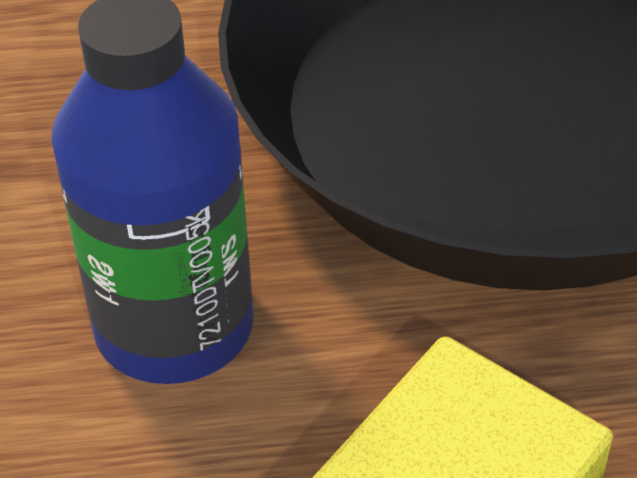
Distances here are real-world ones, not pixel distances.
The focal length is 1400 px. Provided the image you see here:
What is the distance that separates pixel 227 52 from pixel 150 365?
13.1 cm

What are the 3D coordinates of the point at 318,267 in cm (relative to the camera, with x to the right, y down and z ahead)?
(0.0, 1.1, 52.1)

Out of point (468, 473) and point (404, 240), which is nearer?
point (468, 473)

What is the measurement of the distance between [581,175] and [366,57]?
110mm

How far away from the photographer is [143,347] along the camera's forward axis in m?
0.47

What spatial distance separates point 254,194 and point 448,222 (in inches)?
3.04

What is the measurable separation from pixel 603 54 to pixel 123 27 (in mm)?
261

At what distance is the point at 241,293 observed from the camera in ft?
1.56

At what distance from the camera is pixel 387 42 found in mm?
602

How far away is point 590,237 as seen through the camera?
0.52m

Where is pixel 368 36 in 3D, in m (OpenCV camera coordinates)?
(0.022, -0.088, 0.605)

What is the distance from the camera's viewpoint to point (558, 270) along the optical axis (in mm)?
480

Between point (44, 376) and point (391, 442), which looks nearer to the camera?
point (391, 442)

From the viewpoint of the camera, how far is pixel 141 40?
0.40 m

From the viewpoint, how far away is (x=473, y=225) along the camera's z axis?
1.735ft

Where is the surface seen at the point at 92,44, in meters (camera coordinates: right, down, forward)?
(-0.065, -0.056, 0.398)

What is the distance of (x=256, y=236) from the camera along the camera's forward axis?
53.2 centimetres

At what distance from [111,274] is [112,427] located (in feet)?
0.19

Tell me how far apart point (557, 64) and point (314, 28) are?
105mm

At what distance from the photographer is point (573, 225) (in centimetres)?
52.8
